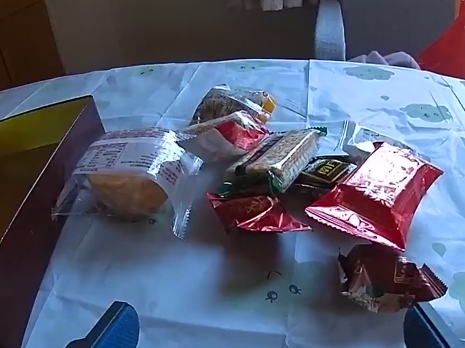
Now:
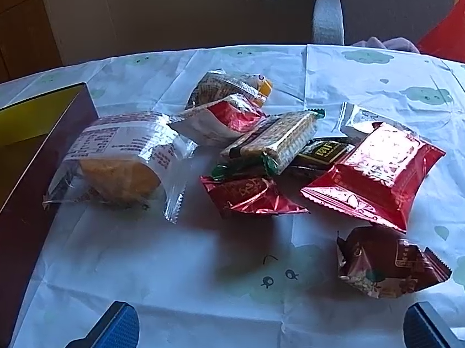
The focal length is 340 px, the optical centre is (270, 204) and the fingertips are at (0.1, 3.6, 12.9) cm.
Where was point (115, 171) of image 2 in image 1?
[124, 187]
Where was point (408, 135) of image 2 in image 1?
[407, 154]
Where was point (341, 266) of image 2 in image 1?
[342, 282]
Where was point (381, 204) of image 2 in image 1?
[381, 224]
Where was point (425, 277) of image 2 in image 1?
[422, 293]
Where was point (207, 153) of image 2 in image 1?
[212, 169]
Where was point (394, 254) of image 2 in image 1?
[392, 271]
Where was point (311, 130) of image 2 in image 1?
[313, 148]
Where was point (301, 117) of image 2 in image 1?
[304, 135]
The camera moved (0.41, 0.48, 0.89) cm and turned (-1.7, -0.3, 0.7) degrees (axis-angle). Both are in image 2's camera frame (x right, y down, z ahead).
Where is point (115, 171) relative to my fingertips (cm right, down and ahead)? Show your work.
In image 1: (124, 187)
Lens distortion: too large to triangulate
Estimated depth ≈ 22.3 cm
Right of the camera ≈ -11.0 cm
Down from the camera ≈ -2.4 cm
Offset = (right, down, depth) - fingertips = (-11.0, -2.4, 22.3) - (0.1, 3.6, 12.9) = (-11.1, -6.0, 9.4) cm
Between the fingers? no
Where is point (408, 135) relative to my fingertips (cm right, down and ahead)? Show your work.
In image 1: (407, 154)
Lens distortion: too large to triangulate
Estimated depth ≈ 22.4 cm
Right of the camera ≈ 9.8 cm
Down from the camera ≈ -4.9 cm
Offset = (right, down, depth) - fingertips = (9.8, -4.9, 22.4) - (0.1, 3.6, 12.9) = (9.7, -8.5, 9.5) cm
Between the fingers? no
